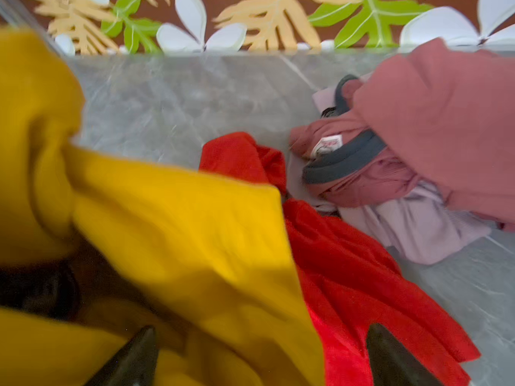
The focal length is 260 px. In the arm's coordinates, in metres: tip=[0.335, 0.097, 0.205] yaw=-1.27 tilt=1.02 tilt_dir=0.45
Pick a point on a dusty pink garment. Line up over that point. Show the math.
Dusty pink garment: at (497, 126)
Where the gripper would land: (303, 348)
Gap right in the picture ≈ 0.205 m
Gap up in the picture ≈ 0.167 m
Picture right, in the arm's axes = (cos(yaw), sin(yaw)) = (cos(-1.27), sin(-1.27)) = (0.296, -0.955)
Picture up, in the arm's axes = (-sin(yaw), cos(yaw)) = (0.955, 0.296)
Move = gap right · picture right + gap up · picture up = 0.205 · (0.296, -0.955) + 0.167 · (0.955, 0.296) = (0.220, -0.146) m
New position = tip + move = (0.335, 0.097) + (0.220, -0.146) = (0.555, -0.049) m
Distance to move = √(0.220² + (-0.146)²) = 0.264 m
Lined up before the move (within 0.02 m)? 0.264 ≥ 0.02, so no
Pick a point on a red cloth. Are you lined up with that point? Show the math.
Red cloth: at (356, 288)
Where the gripper would land: (303, 348)
Gap right in the picture ≈ 0.053 m
Gap up in the picture ≈ 0.039 m
Picture right, in the arm's axes = (cos(yaw), sin(yaw)) = (cos(-1.27), sin(-1.27)) = (0.296, -0.955)
Picture up, in the arm's axes = (-sin(yaw), cos(yaw)) = (0.955, 0.296)
Move = gap right · picture right + gap up · picture up = 0.053 · (0.296, -0.955) + 0.039 · (0.955, 0.296) = (0.053, -0.039) m
New position = tip + move = (0.335, 0.097) + (0.053, -0.039) = (0.388, 0.058) m
Distance to move = √(0.053² + (-0.039)²) = 0.066 m
Lined up (within 0.02 m)? 0.066 ≥ 0.02, so no
